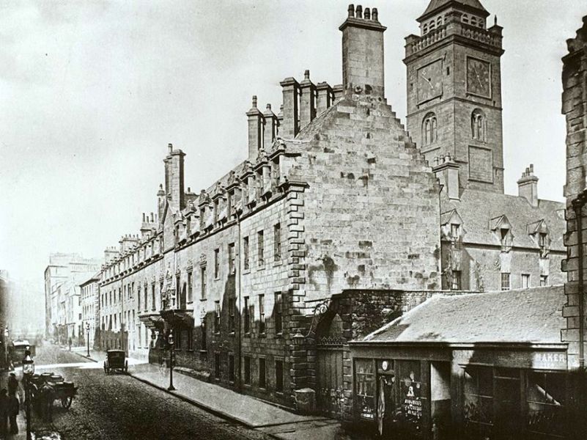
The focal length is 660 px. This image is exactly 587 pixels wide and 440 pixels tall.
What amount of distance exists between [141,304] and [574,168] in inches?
1927

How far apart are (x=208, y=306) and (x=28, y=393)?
66.9ft

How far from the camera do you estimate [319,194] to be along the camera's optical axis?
2703 centimetres

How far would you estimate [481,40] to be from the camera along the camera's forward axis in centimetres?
6619

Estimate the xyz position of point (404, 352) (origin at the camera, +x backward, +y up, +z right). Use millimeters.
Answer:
(-18906, -3790, 3171)

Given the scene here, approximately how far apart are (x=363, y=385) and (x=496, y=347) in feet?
19.8

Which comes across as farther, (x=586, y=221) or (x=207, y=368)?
(x=207, y=368)

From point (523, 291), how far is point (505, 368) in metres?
4.69

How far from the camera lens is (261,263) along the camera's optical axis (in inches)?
1190

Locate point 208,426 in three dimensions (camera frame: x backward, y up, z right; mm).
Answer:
(-22703, -7098, -2925)

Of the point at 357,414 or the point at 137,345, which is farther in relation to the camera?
the point at 137,345

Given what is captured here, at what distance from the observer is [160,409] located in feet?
89.0

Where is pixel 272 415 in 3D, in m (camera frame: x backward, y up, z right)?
(-24.62, -7.29, -0.77)

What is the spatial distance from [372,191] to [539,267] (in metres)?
22.2

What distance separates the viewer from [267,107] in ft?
120

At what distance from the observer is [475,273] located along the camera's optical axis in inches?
1630

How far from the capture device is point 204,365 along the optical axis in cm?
3894

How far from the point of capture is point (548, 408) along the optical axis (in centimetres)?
1453

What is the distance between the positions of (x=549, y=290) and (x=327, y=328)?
31.9 feet

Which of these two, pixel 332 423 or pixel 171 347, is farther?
pixel 171 347

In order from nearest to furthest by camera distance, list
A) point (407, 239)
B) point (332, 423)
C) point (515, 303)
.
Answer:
point (515, 303)
point (332, 423)
point (407, 239)

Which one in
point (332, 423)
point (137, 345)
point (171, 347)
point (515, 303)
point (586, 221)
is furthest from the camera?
point (137, 345)

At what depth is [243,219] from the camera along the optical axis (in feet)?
107
